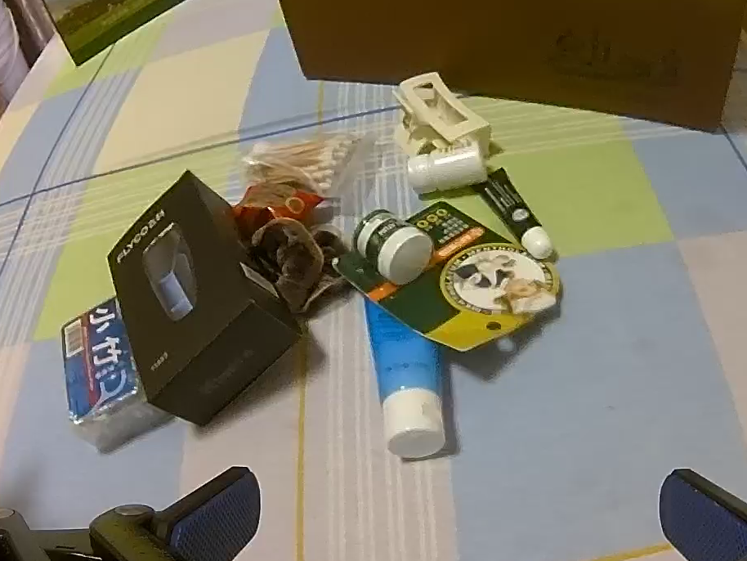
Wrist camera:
Input: Does the blue tube measure narrower than 1 centimetre?
Output: no
Input: Is the gripper opening of 5.1 centimetres wide enough to fit around the small jar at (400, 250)?
Output: yes
Input: What displacement of the small jar at (400, 250), in camera-frame left/right, up/down and forward/back, would make it coincide with the blue tube at (404, 356)? (Unit: centimeters)
Output: right by 0.4, down by 5.5 and back by 1.9
